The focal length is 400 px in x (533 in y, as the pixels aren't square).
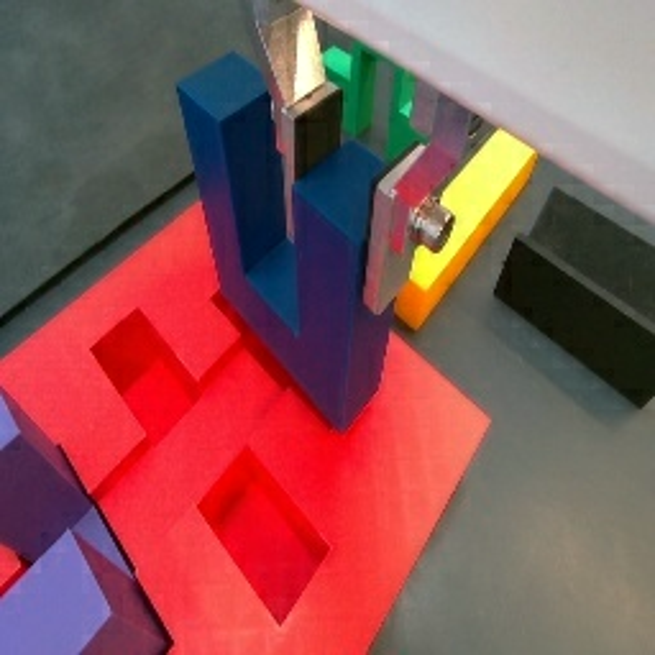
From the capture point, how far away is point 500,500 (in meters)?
0.254

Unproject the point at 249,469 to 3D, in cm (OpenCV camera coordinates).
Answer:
(-4.2, 6.2, 23.7)

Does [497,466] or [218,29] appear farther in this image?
[218,29]

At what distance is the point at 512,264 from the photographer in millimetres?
305

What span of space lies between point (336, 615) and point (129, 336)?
0.179 metres

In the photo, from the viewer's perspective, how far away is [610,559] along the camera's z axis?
238 mm

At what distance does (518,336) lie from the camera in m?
0.313

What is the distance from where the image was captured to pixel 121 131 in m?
0.354

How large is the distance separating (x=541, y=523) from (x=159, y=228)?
347 millimetres

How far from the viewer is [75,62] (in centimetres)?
33.2

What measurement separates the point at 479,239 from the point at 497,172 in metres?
0.047

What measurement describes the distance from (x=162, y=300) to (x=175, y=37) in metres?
0.231

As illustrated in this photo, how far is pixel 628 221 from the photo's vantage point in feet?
1.225

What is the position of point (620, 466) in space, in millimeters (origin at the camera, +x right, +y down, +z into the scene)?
(200, 68, 264)

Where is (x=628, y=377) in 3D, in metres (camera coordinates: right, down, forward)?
(0.218, 0.025, 0.280)

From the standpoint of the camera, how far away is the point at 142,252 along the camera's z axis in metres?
0.276

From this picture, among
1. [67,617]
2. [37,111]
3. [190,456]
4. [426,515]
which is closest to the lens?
[67,617]

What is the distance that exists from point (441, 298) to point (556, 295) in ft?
0.269

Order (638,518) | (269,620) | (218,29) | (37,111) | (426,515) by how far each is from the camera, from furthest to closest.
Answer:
(218,29)
(37,111)
(638,518)
(426,515)
(269,620)

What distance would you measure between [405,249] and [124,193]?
321mm

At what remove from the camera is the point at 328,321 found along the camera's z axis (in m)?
0.161

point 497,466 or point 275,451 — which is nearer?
point 275,451

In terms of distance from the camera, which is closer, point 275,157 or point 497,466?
point 275,157
